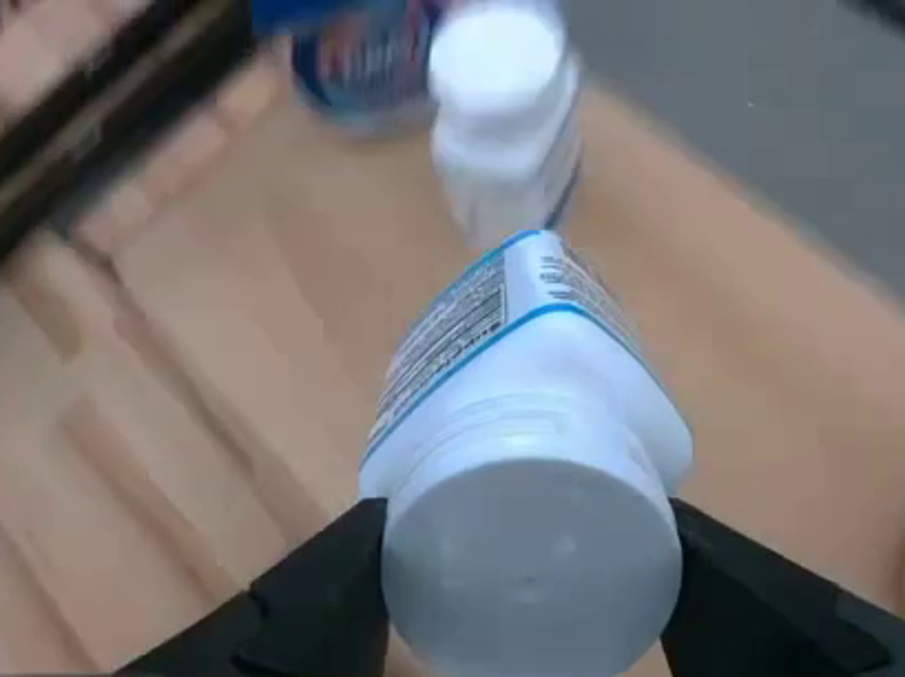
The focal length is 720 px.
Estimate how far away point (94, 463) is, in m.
0.460
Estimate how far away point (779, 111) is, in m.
1.302
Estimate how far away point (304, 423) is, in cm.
28.0
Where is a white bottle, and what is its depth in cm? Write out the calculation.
Pixel: (505, 140)
Opposite edges: (433, 126), (577, 121)
Apparent span = sqrt((577 - 433)**2 + (126 - 121)**2) = 144 px
Actual span ~ 4.7 cm
Depth = focal length * actual span / apparent span = 720 * 4.7 / 144 = 23.5 cm
